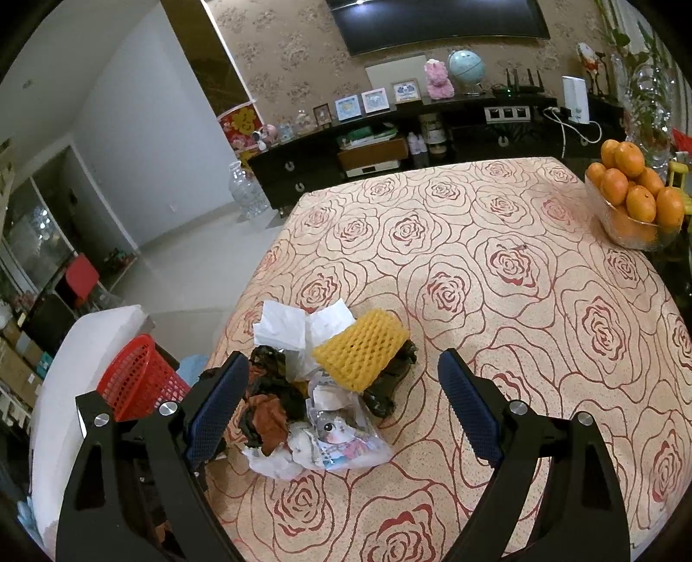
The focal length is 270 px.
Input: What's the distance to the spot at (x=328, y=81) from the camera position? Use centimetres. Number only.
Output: 132.0
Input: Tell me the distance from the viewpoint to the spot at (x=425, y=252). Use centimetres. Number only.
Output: 35.2
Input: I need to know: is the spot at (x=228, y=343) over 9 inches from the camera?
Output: yep
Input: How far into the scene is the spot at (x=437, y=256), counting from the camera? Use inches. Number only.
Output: 13.3
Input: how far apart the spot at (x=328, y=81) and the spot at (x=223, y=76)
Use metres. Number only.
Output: 0.780
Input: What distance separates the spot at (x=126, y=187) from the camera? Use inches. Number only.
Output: 86.9
